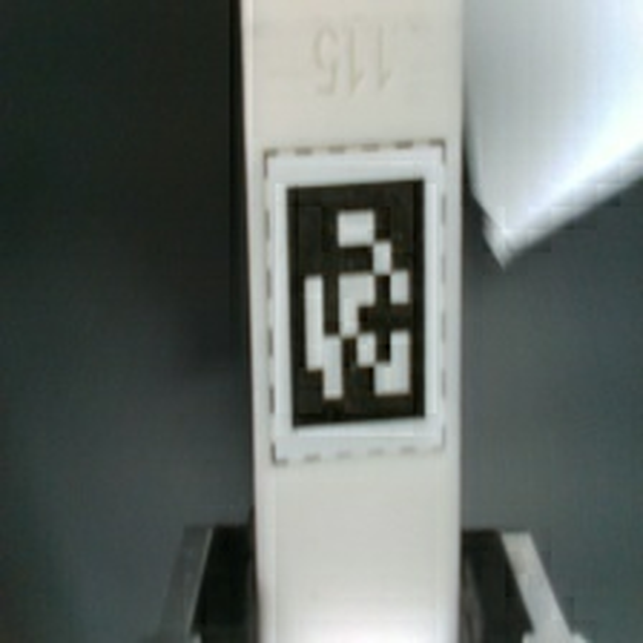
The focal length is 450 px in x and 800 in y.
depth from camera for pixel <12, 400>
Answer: 10.3 cm
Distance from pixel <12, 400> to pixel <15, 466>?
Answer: 1.0 cm
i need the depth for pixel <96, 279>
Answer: 10.0 cm
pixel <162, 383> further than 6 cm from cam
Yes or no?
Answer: Yes
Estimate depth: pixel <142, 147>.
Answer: 9.7 cm
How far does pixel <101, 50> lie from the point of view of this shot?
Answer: 9.3 cm
